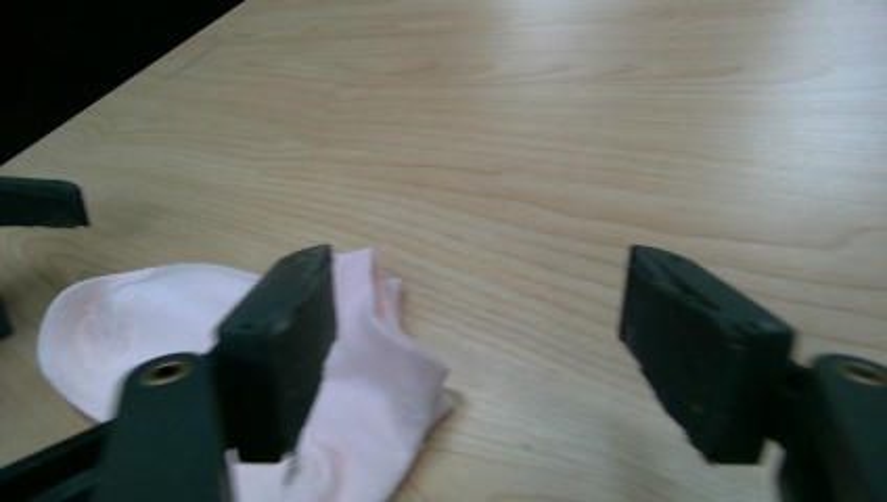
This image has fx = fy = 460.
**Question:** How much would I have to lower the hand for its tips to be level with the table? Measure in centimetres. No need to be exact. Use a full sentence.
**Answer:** The tool tip's height over the table is 5 centimeters.

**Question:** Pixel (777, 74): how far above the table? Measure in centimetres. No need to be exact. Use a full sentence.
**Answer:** Relative to the table, the height of pixel (777, 74) is 0 centimeters.

